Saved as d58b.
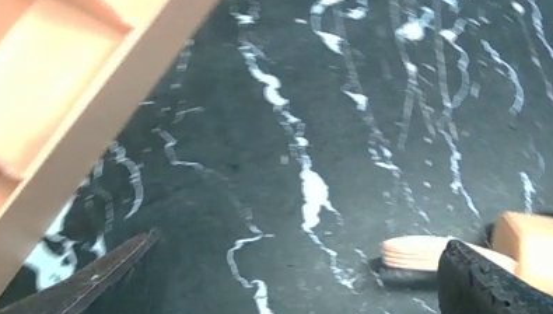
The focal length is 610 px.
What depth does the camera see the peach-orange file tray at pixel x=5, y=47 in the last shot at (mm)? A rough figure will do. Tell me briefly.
Around 281 millimetres.
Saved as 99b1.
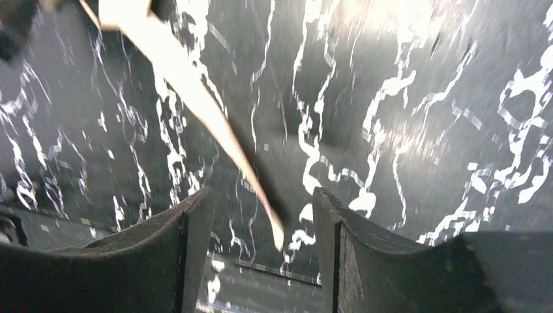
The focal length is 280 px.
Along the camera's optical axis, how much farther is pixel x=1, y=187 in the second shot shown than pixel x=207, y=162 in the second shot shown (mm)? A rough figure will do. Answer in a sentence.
Pixel x=1, y=187 in the second shot shown is 83 millimetres farther back.
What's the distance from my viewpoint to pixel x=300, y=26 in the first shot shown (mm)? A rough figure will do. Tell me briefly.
Approximately 309 millimetres.
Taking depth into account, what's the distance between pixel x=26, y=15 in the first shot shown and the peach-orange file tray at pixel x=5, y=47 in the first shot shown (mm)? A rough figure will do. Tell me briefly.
Around 18 millimetres.
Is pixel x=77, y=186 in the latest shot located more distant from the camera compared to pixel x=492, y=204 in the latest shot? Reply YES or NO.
YES
